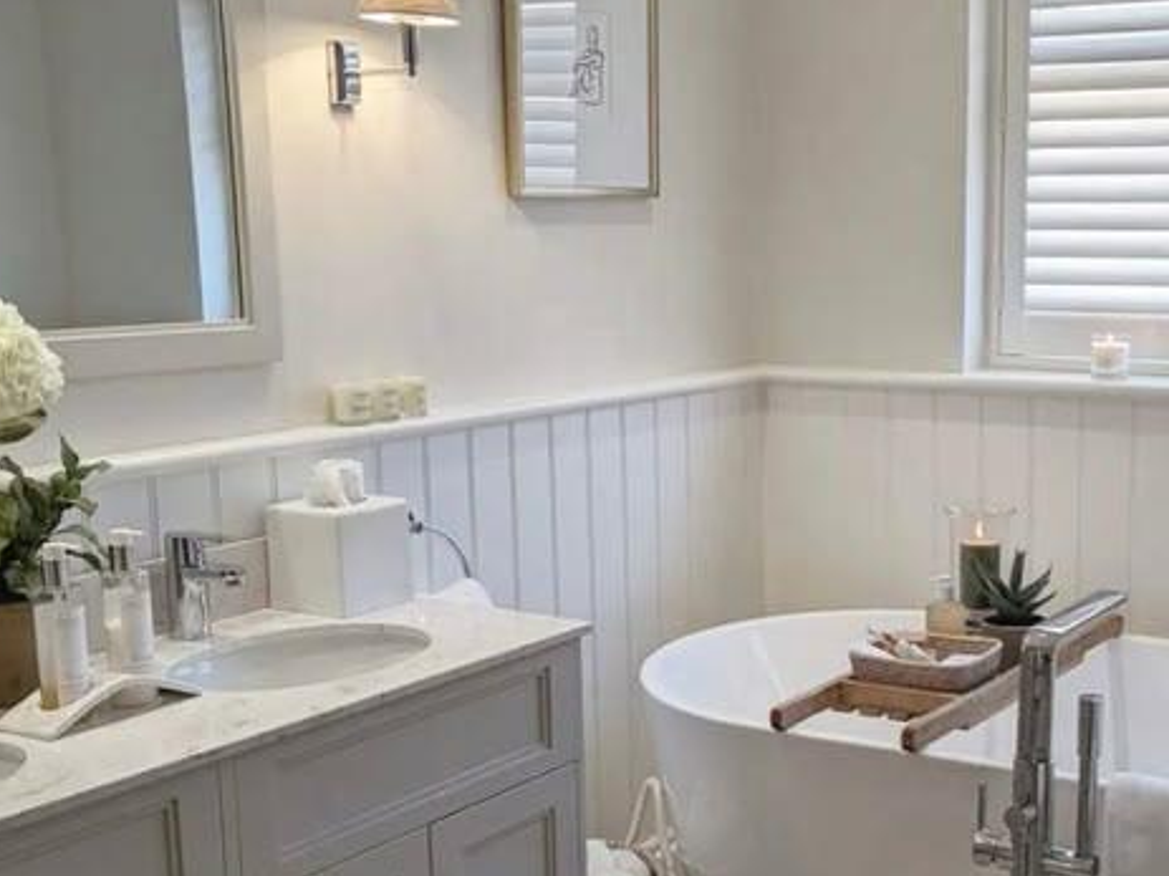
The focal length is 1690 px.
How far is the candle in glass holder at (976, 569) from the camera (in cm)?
227.1
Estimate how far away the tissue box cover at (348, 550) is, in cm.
226.6
